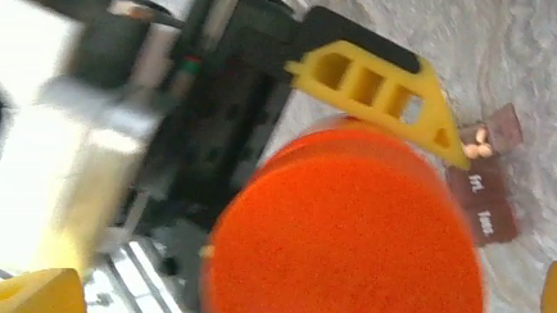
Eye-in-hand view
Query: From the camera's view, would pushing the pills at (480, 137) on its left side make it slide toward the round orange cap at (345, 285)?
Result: no
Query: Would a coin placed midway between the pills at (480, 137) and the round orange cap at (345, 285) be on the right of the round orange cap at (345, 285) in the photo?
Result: yes
